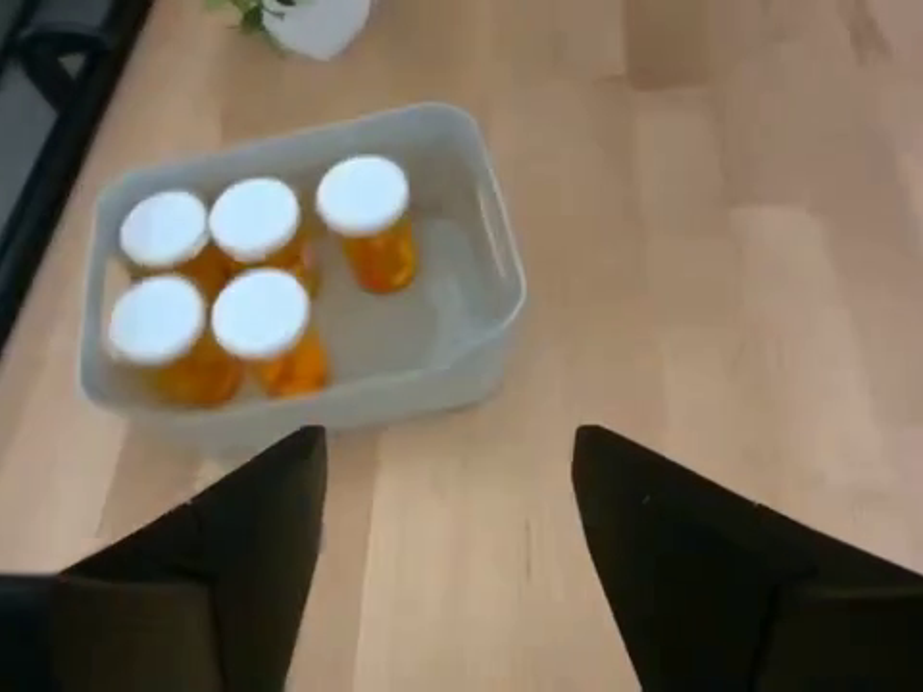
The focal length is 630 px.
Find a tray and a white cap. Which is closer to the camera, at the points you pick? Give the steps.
Tray: pixel (416, 343), depth ≈ 33.3 cm
White cap: pixel (364, 185), depth ≈ 30.0 cm
Comparison: 30.0 < 33.3
Closer: white cap
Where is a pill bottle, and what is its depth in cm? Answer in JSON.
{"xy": [160, 335], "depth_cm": 28.2}
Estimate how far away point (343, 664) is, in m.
0.27
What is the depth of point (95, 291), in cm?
29.8
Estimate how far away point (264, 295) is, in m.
0.28
